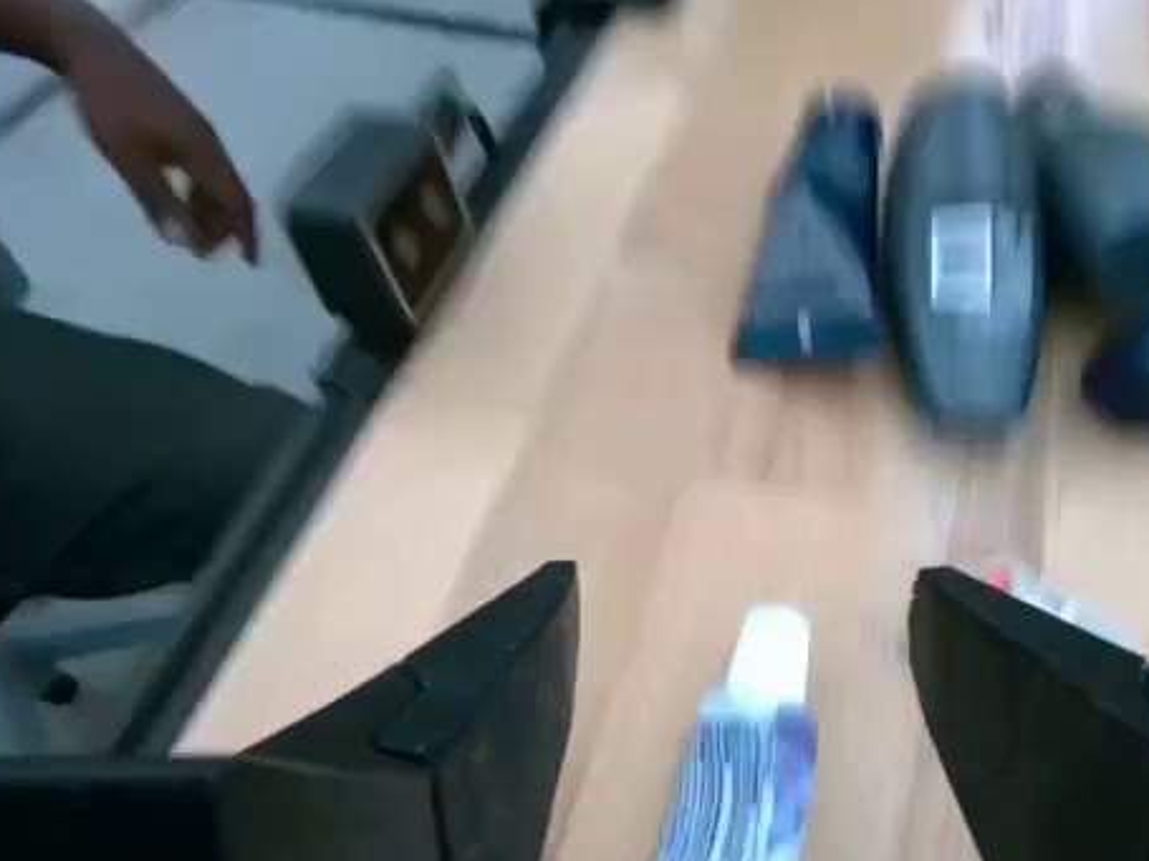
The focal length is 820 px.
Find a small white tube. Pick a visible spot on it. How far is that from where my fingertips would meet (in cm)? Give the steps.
Where the fingertips would meet: at (739, 594), depth ≈ 10.9 cm
Small white tube: at (728, 763), depth ≈ 16.4 cm
Ahead = object depth - fingertip depth = 16.4 - 10.9 = 5.5 cm
Right of the fingertips ≈ 0.3 cm
Down from the fingertips ≈ 4.3 cm
Total distance = sqrt(ahead^2 + right^2 + down^2) = sqrt(5.5^2 + 0.3^2 + 4.3^2) = 7.0 cm
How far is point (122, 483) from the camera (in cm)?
53.6
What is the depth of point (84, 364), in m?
0.544
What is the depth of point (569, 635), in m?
0.098
